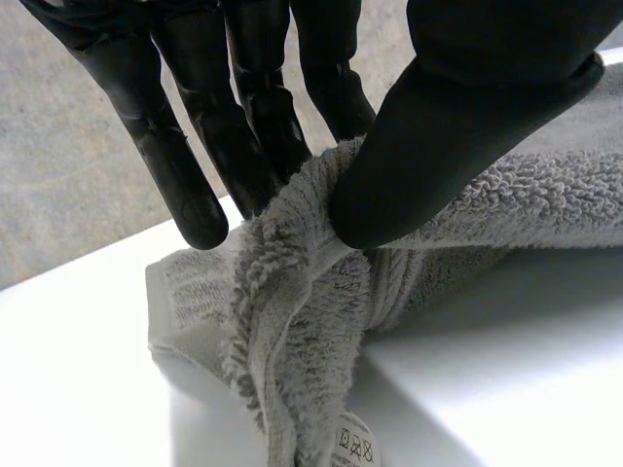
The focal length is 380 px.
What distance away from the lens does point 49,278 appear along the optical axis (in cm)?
53.7

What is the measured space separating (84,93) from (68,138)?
2.71 inches

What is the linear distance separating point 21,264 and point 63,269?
7.4 centimetres

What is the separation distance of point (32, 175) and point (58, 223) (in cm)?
7.6

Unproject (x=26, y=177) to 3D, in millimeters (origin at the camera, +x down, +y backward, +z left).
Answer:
(-85, -545, 411)

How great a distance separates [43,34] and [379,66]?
1.732ft

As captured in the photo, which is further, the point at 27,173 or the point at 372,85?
the point at 372,85

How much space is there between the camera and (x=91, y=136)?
1.847ft

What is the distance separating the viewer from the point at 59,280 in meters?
0.52

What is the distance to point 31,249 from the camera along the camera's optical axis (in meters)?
0.57

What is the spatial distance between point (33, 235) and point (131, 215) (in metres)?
0.14

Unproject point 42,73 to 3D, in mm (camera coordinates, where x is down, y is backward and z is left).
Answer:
(-226, -524, 374)

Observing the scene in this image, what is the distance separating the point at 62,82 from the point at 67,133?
0.07 m

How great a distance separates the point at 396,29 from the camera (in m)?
0.70

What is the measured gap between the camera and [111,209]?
1.954 ft

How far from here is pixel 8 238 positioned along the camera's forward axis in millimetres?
553

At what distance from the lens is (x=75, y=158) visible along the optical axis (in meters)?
0.56

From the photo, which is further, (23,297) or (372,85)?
(372,85)

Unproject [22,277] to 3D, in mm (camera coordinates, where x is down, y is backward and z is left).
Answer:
(62, -571, 437)

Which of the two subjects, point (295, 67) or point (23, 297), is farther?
point (295, 67)

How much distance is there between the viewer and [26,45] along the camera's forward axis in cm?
51.2
